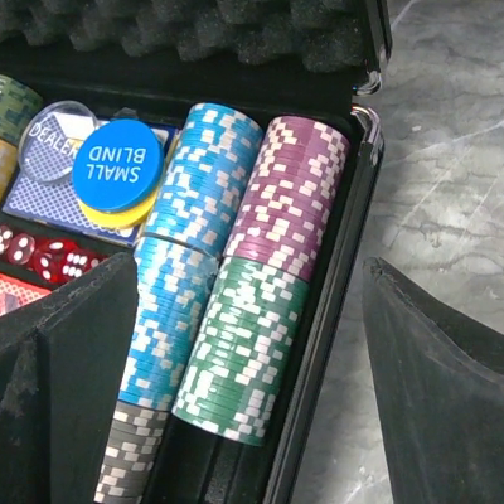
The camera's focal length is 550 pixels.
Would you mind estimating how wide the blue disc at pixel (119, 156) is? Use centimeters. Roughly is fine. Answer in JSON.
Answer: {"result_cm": 5}
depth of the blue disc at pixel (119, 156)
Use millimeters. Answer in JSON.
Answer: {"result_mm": 275}
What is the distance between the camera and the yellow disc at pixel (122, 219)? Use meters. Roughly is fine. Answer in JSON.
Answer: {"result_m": 0.27}
